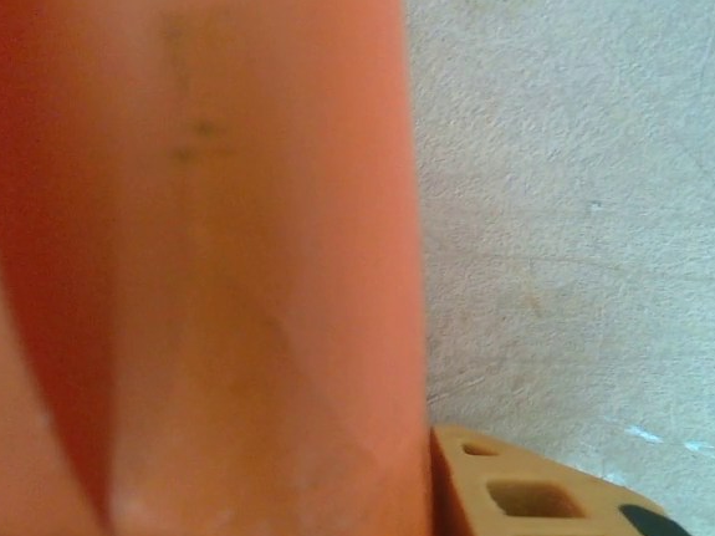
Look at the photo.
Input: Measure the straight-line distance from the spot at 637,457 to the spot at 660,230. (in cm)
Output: 4 cm
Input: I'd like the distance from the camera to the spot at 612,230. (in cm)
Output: 9 cm
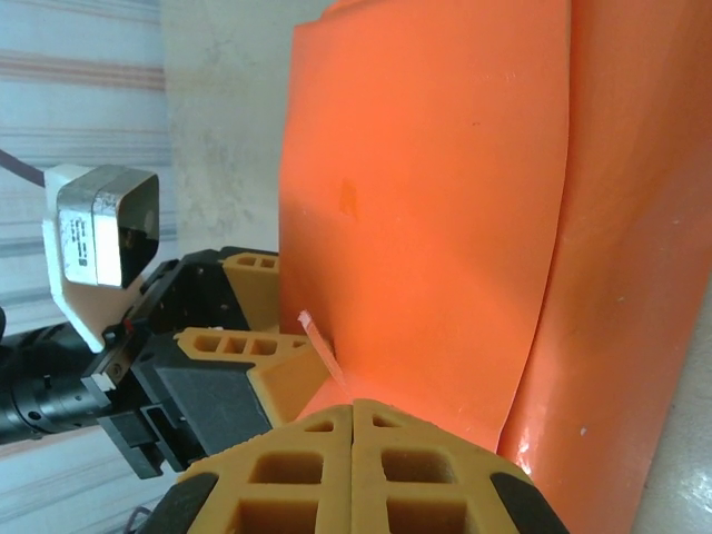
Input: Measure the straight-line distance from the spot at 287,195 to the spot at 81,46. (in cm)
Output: 54 cm
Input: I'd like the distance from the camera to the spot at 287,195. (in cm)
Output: 20 cm
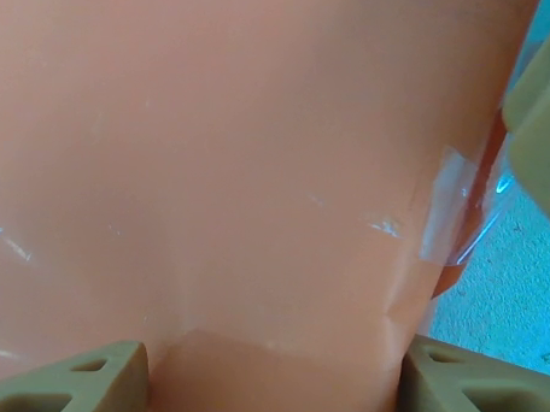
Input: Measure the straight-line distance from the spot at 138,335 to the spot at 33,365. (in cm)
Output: 3 cm
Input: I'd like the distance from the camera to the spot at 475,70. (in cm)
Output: 8 cm
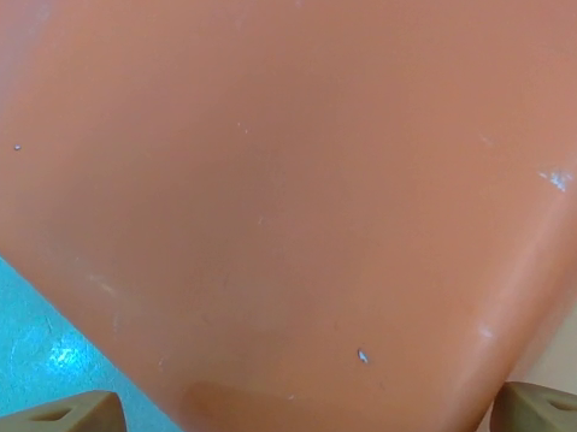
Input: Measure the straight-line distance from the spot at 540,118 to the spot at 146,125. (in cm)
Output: 8 cm
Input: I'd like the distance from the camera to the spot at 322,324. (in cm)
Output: 9 cm
